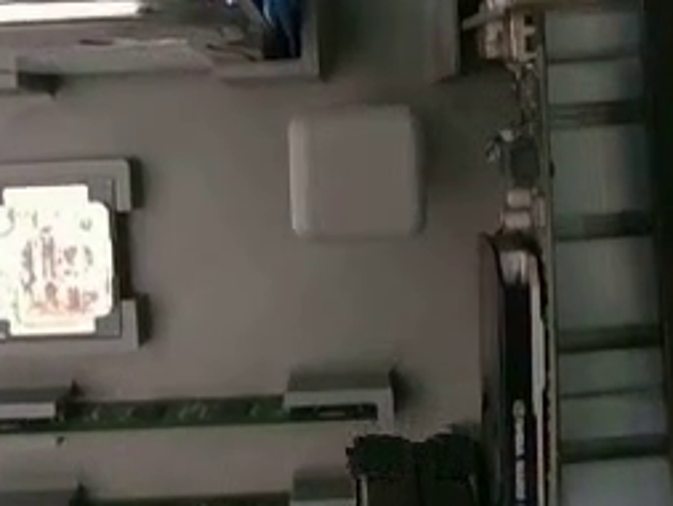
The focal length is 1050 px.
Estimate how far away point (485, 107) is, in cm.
36.1
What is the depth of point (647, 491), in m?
0.37
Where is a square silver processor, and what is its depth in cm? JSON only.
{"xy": [43, 238], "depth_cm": 34.8}
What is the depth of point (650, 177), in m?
0.37
